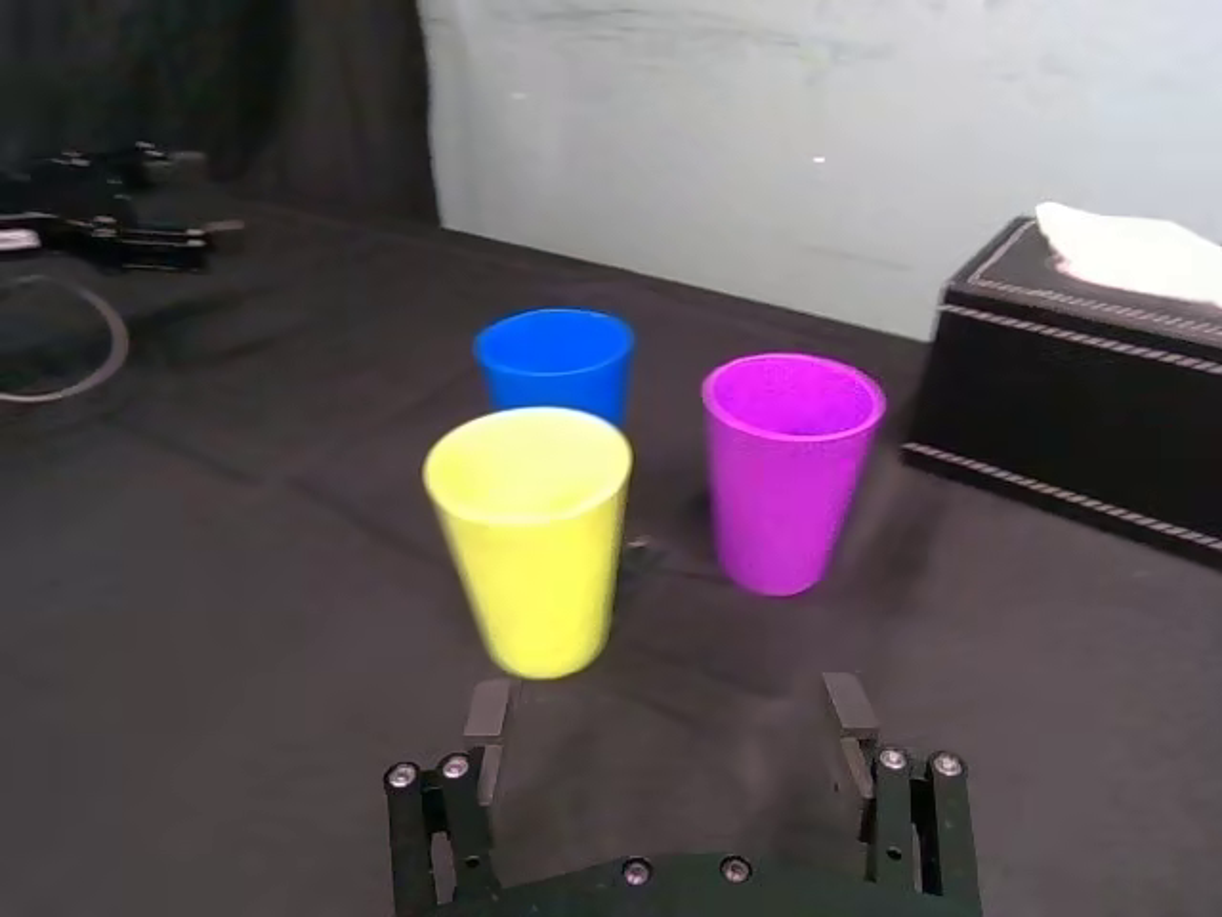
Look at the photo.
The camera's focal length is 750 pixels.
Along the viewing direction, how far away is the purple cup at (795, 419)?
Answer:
Approximately 12.3 inches
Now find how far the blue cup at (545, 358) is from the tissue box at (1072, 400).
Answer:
Approximately 9.1 inches
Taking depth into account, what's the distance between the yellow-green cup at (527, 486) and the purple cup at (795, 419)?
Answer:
Approximately 4.6 inches
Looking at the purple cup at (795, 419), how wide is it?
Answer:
Approximately 2.1 inches
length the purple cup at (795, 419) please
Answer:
Approximately 3.8 inches
